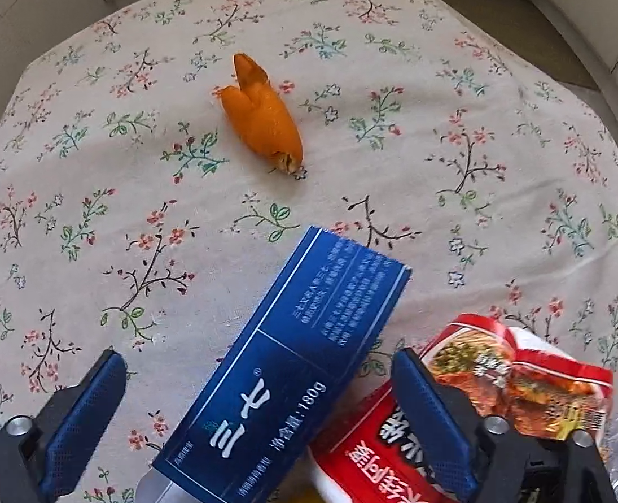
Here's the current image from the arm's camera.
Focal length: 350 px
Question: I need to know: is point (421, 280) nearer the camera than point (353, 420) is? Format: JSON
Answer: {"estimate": false}

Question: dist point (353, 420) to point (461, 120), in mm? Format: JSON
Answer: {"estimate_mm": 193}

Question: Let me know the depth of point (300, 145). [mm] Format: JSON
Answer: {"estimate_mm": 187}

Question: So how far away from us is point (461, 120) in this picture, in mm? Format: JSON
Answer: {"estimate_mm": 207}

